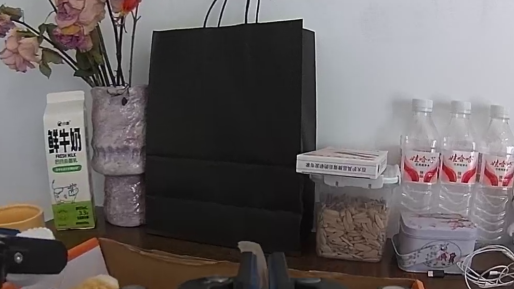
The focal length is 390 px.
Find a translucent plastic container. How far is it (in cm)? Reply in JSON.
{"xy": [354, 206], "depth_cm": 51.0}
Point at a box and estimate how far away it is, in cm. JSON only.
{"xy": [432, 241], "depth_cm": 46.4}
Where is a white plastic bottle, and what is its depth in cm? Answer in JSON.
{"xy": [458, 175], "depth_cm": 51.7}
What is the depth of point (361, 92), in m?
0.59
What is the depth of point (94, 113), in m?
0.60
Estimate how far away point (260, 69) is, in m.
0.52
